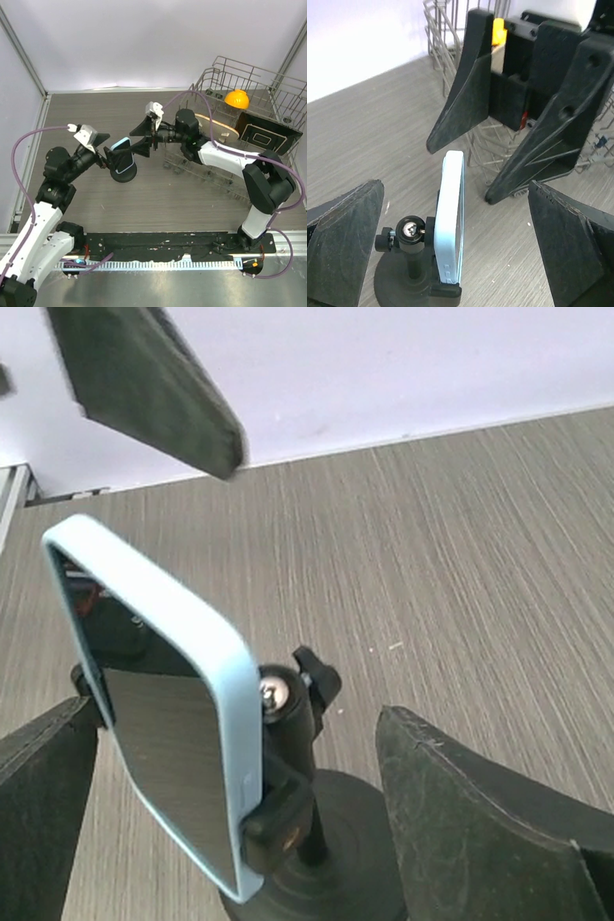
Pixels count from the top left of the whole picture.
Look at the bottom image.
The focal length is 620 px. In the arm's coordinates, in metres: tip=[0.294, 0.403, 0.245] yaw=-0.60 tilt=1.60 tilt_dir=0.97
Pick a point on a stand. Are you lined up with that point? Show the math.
Stand: pixel (326, 905)
Where the gripper would land if lowered straight down: (234, 719)
Offset right in the image: about 0.017 m
Offset up in the image: about 0.028 m (measured parallel to the ground, though from here the point appears below the landing spot)
Image right, in the arm's axes = (cos(yaw), sin(yaw)) = (cos(-0.60), sin(-0.60)) = (0.825, -0.565)
Image up, in the arm's axes = (-sin(yaw), cos(yaw)) = (0.565, 0.825)
Move = offset right * image right + offset up * image up = 0.017 * (0.825, -0.565) + 0.028 * (0.565, 0.825) = (0.030, 0.013) m
Target = tip + move = (0.294, 0.403) + (0.030, 0.013) = (0.324, 0.416) m
Distance to move = sqrt(0.030^2 + 0.013^2) = 0.033 m
Lined up (within 0.02 m)? 0.033 >= 0.02, so no
